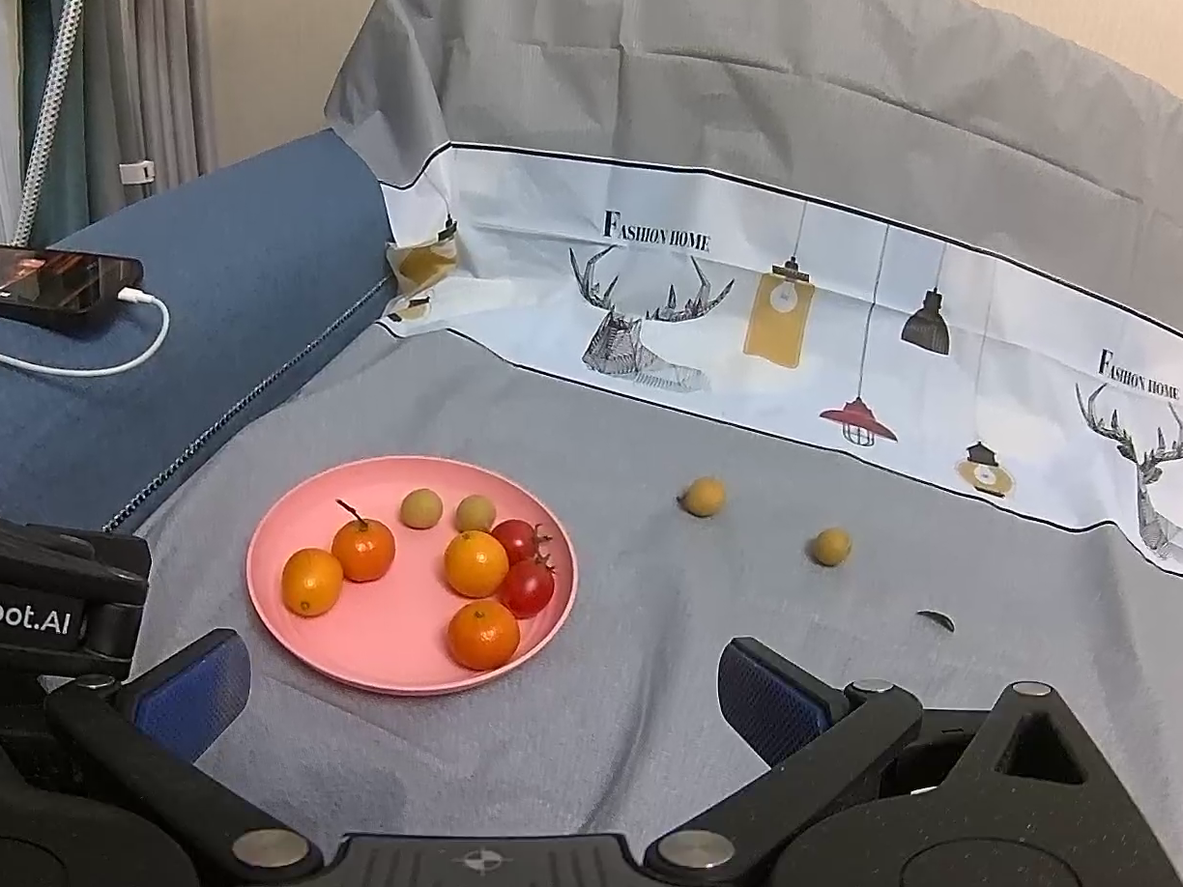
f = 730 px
Suppose the arm on whichever side of the frame is closer handles the pink plate seen at (382, 640). Is that the left-side arm?
=> Yes
If this photo were rotated 90 degrees clockwise, would the phone seen at (65, 291) end up nearer the top or bottom?
=> Top
In a Ken Burns effect going from the red cherry tomato seen at (521, 539) to the phone seen at (65, 291), does the view drift left or right?
=> Left
In a horizontally flipped, selfie-style version of this photo, is the pink plate seen at (382, 640) on the left or right?
=> Right
